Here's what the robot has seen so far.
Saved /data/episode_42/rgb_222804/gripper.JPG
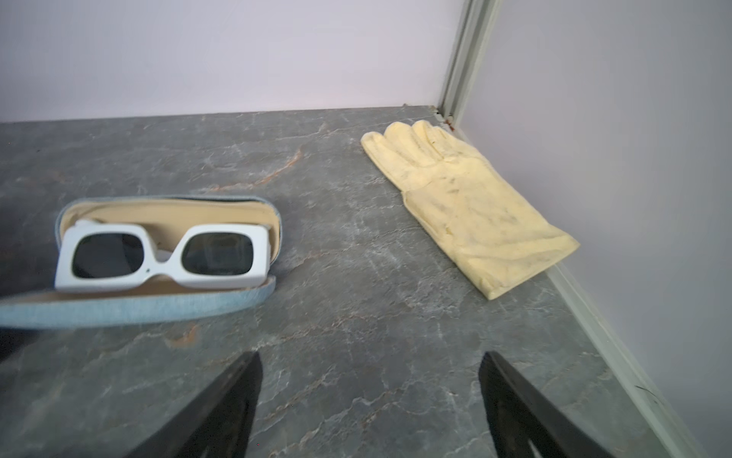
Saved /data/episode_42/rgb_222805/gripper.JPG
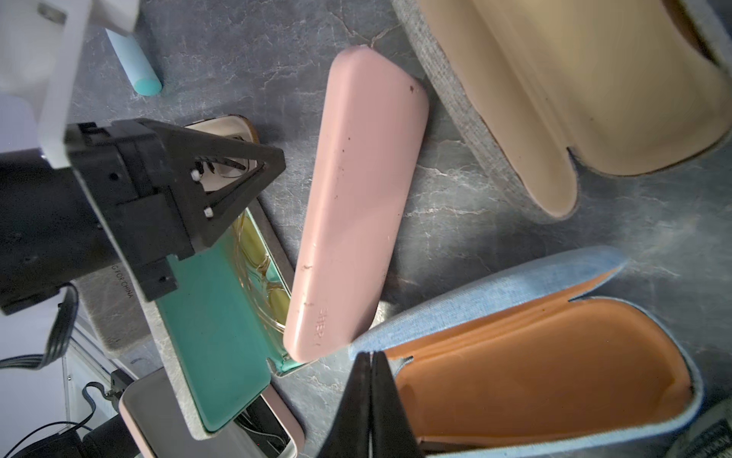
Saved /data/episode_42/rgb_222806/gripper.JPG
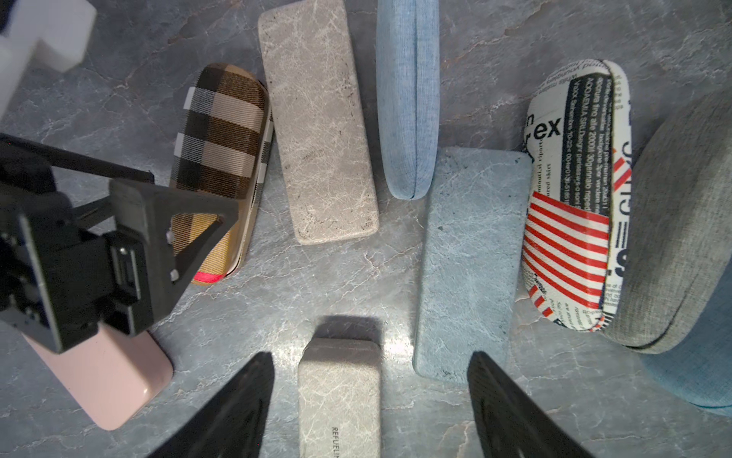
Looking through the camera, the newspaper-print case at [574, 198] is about 15.8 cm away.
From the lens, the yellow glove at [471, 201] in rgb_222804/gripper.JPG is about 28.2 cm away.
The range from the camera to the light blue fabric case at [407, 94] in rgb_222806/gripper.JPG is 15.6 cm.
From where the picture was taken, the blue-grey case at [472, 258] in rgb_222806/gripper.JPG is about 18.4 cm away.
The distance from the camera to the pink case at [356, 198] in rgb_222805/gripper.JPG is 14.4 cm.
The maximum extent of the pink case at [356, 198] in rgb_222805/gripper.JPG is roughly 16.3 cm.
